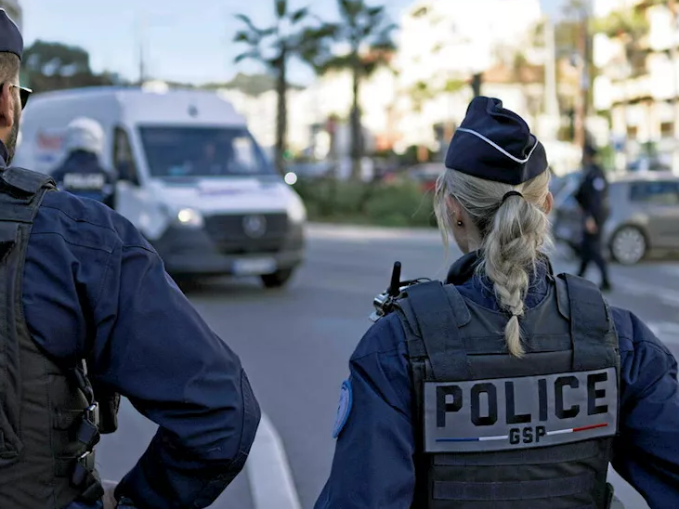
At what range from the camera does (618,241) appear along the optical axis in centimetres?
2048

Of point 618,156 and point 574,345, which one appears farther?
point 618,156

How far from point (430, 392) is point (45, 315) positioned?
0.72 meters

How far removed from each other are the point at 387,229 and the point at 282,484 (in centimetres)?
2605

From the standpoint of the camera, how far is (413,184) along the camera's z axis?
39917 millimetres

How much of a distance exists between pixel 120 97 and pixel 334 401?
7.86m

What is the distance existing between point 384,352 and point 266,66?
39.0m

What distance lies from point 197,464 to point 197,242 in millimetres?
11442

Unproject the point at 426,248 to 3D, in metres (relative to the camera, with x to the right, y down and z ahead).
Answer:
(1.71, -0.12, 24.15)

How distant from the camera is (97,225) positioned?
208cm

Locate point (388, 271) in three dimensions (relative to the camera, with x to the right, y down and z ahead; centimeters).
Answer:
(74, 26, 1843)

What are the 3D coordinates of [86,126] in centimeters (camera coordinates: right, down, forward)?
(-196, -99, 940)

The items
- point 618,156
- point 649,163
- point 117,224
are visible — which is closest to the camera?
point 117,224

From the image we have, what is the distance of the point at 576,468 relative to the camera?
94.2 inches

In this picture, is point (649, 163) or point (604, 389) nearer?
point (604, 389)

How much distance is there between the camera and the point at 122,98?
1491 cm

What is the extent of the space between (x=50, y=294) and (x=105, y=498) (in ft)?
1.41

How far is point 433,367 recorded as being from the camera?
7.44 ft

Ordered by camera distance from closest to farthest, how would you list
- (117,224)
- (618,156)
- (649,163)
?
1. (117,224)
2. (649,163)
3. (618,156)

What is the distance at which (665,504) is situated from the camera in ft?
7.70

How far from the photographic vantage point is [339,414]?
2312 mm

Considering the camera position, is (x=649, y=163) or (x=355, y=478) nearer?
(x=355, y=478)

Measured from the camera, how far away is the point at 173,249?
13.4 metres
